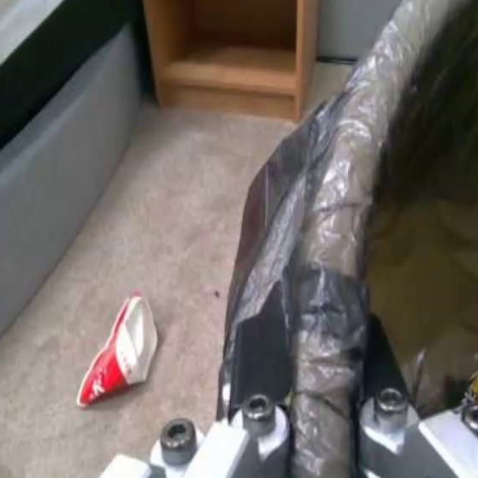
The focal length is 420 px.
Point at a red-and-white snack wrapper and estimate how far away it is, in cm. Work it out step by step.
Location: (120, 351)
Edges: (102, 347), (147, 371)
Size in the image = sqrt((147 - 102)**2 + (371 - 347)**2) = 51 px
Real size ~ 7.2 cm
Depth = focal length * real size / size in the image = 420 * 7.2 / 51 = 59.3 cm
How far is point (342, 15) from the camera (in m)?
1.229
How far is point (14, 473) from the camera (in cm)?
55.6
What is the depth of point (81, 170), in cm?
81.2
